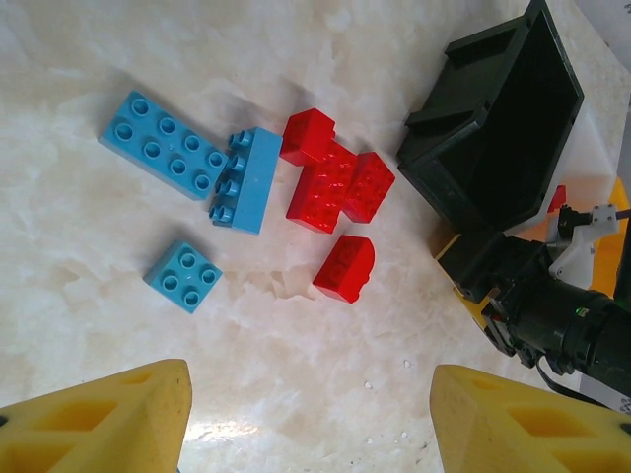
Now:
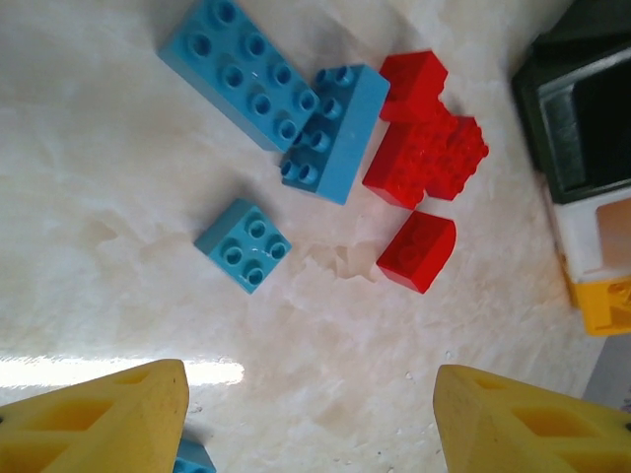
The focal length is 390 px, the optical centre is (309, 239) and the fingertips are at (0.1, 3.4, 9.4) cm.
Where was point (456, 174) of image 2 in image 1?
[368, 201]
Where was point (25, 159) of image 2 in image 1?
[4, 226]
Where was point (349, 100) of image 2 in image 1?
[248, 154]
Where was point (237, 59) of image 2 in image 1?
[155, 138]
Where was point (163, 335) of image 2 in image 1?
[124, 356]
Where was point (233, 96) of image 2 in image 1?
[156, 163]
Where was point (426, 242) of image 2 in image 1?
[349, 258]
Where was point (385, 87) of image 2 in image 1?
[279, 140]
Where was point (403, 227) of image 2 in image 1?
[333, 249]
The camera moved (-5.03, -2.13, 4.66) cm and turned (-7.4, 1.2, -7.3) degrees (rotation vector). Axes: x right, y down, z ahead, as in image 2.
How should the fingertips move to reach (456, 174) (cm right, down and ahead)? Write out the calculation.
Match in image 1: (368, 201)
Lens distortion: small
With the camera's turn undone = (368, 201) rotated by (7.4, -1.2, 7.3) degrees = (368, 157)
Disparity in x = 368 - 456 = -88 px
Pixels from centre = 368 - 309 = 59 px
Depth = (focal length · move right - pixels from centre · move ahead) / disparity = (390 · (-5.03) - 59 · 4.66) / (-88) = (-1961.7 - 274.94) / (-88) = -2236.64 / (-88) = 25.4 cm
Right of the camera ≈ 9.8 cm
Down from the camera ≈ -4.3 cm
From the fingertips = (right, down, depth) - fingertips = (9.8, -4.3, 25.4) - (0.1, 3.4, 9.4) = (9.7, -7.7, 16.0) cm
If I closed now, would that point be between the fingertips? no
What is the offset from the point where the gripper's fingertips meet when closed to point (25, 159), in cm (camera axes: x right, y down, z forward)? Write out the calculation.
Match in image 1: (4, 226)
Lens distortion: small
With the camera's turn undone = (4, 226) rotated by (7.4, -1.2, 7.3) degrees = (-8, 134)
Disparity in x = -8 - 25 = -33 px
Pixels from centre = -8 - 309 = -317 px
Depth = (focal length · move right - pixels from centre · move ahead) / disparity = (390 · (-5.03) - (-317) · 4.66) / (-33) = (-1961.7 - (-1477.22)) / (-33) = -484.48 / (-33) = 14.7 cm
Right of the camera ≈ -10.8 cm
Down from the camera ≈ -3.1 cm
From the fingertips = (right, down, depth) - fingertips = (-10.8, -3.1, 14.7) - (0.1, 3.4, 9.4) = (-10.9, -6.5, 5.3) cm
If I closed now, would that point be between the fingertips? no
